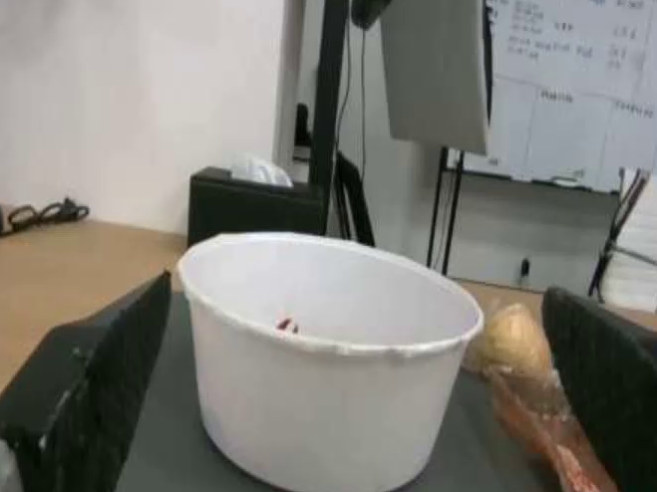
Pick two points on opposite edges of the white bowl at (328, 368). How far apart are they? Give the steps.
Actual size ≈ 17.4 cm
Opposite edges: (193, 330), (447, 402)
Apparent size = √((447 - 193)² + (402 - 330)²) = 264 px
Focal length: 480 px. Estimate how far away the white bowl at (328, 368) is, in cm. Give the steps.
Depth = focal length × actual size / apparent size = 480 × 17.4 / 264 = 31.6 cm
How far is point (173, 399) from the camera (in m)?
0.395
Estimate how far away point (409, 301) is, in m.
0.443
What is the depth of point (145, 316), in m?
0.111
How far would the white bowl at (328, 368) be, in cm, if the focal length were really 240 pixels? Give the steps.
Depth = focal length × actual size / apparent size = 240 × 17.4 / 264 = 15.8 cm
